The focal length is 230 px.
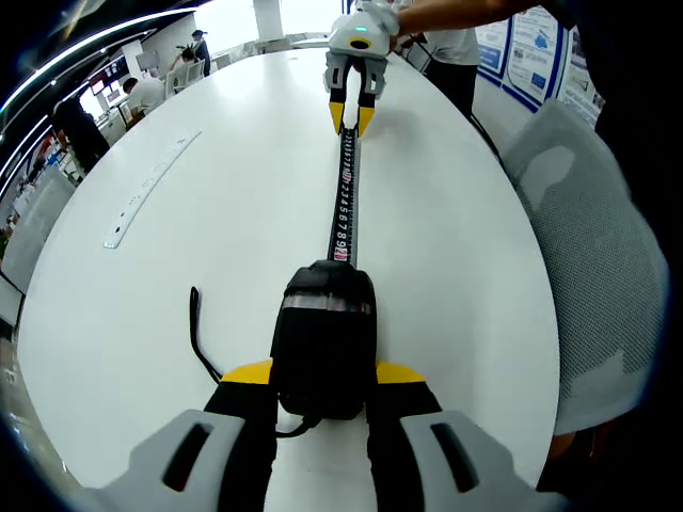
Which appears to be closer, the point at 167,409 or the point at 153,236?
the point at 167,409

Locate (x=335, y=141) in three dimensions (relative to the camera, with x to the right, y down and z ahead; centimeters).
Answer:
(0.6, -18.1, 31.0)

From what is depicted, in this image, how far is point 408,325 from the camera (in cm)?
17.3

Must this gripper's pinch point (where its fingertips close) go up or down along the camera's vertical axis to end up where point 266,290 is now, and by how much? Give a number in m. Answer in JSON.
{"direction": "up", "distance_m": 0.032}

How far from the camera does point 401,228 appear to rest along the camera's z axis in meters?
0.222

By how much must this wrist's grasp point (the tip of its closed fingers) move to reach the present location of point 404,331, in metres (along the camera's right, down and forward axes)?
(0.056, -0.001, 0.055)

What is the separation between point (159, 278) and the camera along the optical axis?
201mm

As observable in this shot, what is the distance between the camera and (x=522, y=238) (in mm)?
213

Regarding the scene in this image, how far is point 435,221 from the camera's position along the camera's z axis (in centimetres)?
22.6

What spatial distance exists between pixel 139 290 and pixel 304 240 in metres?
0.210

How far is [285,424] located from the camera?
0.445 ft

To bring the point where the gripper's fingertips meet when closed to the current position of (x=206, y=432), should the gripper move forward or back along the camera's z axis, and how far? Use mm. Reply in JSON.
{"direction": "back", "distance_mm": 66}

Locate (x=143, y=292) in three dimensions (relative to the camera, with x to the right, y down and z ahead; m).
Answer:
(-0.218, 0.037, 0.192)

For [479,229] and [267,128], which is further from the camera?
[267,128]

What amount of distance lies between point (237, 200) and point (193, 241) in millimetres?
74

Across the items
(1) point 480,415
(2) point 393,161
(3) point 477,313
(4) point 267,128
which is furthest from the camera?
(4) point 267,128

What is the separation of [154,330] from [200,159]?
0.290 meters

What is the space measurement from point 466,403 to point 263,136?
451mm

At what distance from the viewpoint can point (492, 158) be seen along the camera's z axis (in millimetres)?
300

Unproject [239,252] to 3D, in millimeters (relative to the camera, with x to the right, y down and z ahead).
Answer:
(-93, -9, 214)

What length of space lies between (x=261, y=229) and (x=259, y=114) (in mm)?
331

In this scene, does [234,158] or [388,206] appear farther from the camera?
[234,158]

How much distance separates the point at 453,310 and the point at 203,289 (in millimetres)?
233

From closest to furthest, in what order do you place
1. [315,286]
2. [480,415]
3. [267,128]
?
[315,286] → [480,415] → [267,128]

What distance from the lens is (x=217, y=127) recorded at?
1.250 ft

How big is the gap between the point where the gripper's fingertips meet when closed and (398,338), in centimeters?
7.2

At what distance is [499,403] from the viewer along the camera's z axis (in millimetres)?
127
